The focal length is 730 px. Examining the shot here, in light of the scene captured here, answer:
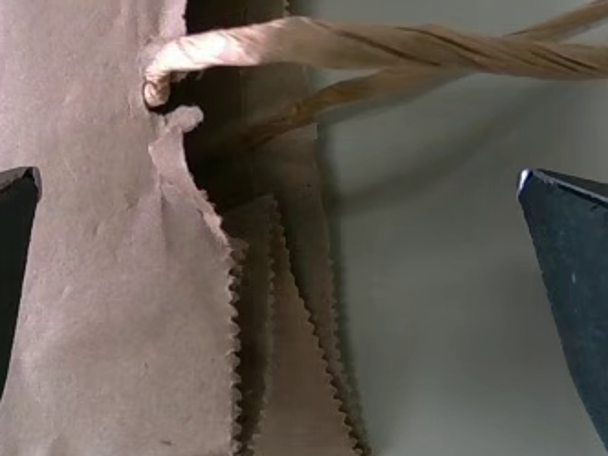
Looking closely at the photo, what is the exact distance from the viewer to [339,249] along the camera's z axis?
5.65 inches

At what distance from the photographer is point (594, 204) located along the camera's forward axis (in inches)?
3.47

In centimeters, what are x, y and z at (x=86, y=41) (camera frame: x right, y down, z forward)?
(-4.3, -3.7, 13.7)

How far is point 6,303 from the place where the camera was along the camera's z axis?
0.087m

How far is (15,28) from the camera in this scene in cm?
14.7

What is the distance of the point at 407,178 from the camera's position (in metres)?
0.134

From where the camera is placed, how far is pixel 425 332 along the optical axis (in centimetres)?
12.7

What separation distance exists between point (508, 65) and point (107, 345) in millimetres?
80

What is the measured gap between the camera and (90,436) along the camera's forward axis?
12.6 centimetres

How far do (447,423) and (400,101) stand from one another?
0.058 metres

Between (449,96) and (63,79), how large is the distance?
0.244ft

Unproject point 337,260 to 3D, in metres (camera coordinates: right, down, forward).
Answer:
(0.006, 0.006, 0.144)

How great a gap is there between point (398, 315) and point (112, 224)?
53mm

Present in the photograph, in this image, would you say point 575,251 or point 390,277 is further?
point 390,277

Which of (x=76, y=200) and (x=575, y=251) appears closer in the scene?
(x=575, y=251)

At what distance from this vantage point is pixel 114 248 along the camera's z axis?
0.126m

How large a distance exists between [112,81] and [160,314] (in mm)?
45

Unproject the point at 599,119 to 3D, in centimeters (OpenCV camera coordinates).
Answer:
(4.5, -1.7, 11.4)

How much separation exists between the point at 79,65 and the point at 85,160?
0.067 feet

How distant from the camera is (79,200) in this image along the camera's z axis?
0.130 m
